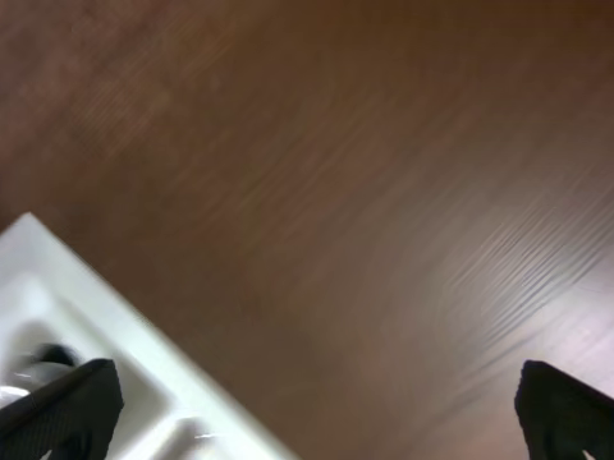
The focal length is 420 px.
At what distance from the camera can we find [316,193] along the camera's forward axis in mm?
251

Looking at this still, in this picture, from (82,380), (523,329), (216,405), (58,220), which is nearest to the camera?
(82,380)

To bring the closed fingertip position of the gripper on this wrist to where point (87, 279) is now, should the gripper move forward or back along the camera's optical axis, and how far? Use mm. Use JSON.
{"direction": "forward", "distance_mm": 99}

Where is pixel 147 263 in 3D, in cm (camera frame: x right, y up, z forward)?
(-9.4, -2.0, 24.6)

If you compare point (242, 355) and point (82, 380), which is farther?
point (242, 355)

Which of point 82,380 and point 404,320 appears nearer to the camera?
point 82,380

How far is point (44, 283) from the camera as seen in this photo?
0.198m

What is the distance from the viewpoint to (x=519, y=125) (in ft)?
0.851

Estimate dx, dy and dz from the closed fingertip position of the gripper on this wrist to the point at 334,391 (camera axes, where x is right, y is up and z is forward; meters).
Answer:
(0.016, -0.066, 0.162)

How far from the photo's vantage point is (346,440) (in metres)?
0.258

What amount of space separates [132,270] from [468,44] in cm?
24.7

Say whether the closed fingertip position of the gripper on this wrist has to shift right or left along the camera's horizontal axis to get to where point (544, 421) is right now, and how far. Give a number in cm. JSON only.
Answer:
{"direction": "right", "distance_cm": 4.7}

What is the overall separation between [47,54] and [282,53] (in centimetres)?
13.5

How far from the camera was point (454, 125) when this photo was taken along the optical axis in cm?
25.6

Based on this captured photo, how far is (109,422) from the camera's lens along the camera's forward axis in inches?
3.63

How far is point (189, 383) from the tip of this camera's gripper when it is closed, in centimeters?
12.5

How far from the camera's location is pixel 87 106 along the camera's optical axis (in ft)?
0.792

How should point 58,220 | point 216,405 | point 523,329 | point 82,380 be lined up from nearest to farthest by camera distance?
point 82,380, point 216,405, point 58,220, point 523,329

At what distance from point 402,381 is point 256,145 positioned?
0.172 metres

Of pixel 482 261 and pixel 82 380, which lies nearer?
pixel 82 380

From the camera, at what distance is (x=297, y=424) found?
10.04 inches

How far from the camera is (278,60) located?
0.815 feet

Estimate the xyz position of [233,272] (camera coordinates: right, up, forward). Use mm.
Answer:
(-44, -26, 250)

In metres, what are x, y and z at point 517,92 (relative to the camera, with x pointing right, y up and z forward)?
(0.133, 0.087, 0.259)

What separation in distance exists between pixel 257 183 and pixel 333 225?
0.171 feet

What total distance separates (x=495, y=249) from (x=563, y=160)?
0.073 meters

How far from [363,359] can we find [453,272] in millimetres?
78
